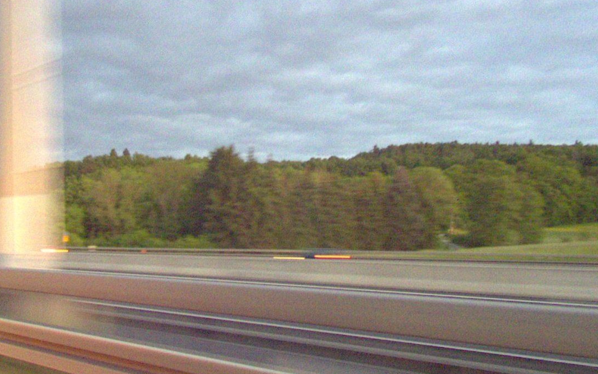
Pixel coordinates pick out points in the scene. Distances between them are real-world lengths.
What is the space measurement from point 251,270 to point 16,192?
1590 centimetres

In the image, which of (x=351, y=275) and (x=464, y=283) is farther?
(x=351, y=275)

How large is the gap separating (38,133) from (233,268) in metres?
16.1

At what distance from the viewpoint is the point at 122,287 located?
26.1 feet

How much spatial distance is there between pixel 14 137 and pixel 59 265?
24863mm

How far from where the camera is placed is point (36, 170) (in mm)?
7138

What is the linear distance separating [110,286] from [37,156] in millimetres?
2196

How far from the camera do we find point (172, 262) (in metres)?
24.7

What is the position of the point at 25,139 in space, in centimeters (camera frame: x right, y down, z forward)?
(-372, -65, 706)

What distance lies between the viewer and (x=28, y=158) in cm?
704

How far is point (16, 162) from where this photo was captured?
6.88m

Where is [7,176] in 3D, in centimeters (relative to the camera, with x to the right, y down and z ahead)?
(-396, -15, 697)

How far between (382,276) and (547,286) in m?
4.86

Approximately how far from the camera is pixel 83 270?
1097 inches

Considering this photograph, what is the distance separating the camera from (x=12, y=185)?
6878mm

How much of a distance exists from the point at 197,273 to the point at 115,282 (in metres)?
15.9

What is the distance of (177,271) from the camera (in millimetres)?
24355

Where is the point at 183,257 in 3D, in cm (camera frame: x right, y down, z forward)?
(-593, 353, 2769)

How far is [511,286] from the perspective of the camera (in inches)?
683
